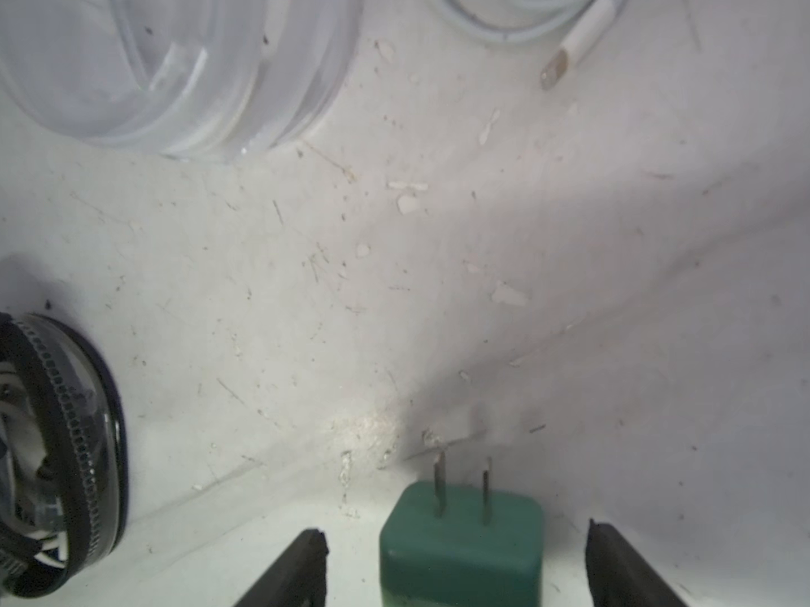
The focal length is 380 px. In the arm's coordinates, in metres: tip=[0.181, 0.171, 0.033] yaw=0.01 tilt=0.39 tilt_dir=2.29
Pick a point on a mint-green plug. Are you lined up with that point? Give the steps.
Mint-green plug: pixel (461, 586)
Spot straight below the gripper: (455, 547)
Gap right in the picture ≈ 0.003 m
Gap up in the picture ≈ -0.008 m
Picture right, in the arm's axes = (cos(yaw), sin(yaw)) = (cos(0.01), sin(0.01)) = (1.000, 0.010)
Picture up, in the arm's axes = (-sin(yaw), cos(yaw)) = (-0.010, 1.000)
Move = gap right × picture right + gap up × picture up = 0.003 × (1.000, 0.010) + (-0.008) × (-0.010, 1.000) = (0.003, -0.008) m
Goal = tip + move = (0.181, 0.171) + (0.003, -0.008) = (0.184, 0.163) m
Distance to move = √(0.003² + (-0.008)²) = 0.009 m
Lined up (within 0.02 m)? 0.009 < 0.02, so yes
